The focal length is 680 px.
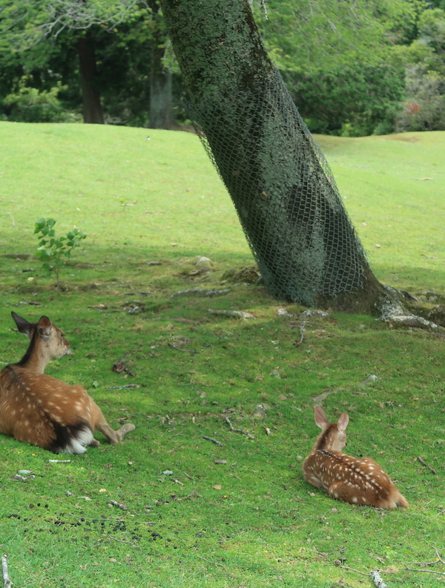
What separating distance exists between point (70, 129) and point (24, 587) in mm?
20284

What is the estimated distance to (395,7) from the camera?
24.0 meters

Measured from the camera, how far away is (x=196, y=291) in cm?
897

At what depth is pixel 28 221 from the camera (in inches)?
566

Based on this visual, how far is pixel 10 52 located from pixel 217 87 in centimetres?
2464

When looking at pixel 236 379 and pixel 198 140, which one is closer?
pixel 236 379

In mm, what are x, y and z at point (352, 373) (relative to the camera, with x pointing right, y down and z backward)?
(1250, 766, -6566)

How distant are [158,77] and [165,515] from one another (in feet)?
79.0

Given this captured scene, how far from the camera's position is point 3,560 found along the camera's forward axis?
2799 millimetres

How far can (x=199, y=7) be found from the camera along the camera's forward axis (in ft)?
22.3

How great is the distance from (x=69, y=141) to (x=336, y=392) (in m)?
16.1

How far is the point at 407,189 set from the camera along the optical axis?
2050 cm

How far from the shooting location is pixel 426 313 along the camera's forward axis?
8391 mm

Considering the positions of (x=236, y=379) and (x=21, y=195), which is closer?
(x=236, y=379)

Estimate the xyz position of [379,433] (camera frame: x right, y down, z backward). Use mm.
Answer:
(1265, 1127, -5512)

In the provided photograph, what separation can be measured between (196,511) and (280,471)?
3.40 ft

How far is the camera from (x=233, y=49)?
22.7 feet

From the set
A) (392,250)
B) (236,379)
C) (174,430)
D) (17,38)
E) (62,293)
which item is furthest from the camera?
(17,38)

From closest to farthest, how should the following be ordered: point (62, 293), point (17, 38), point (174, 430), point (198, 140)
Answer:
point (174, 430) < point (62, 293) < point (198, 140) < point (17, 38)

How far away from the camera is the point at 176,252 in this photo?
1267cm

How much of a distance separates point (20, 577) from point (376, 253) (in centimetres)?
1188

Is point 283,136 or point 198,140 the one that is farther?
point 198,140

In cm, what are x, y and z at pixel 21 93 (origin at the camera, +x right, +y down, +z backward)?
(-1236, -1227, -4197)
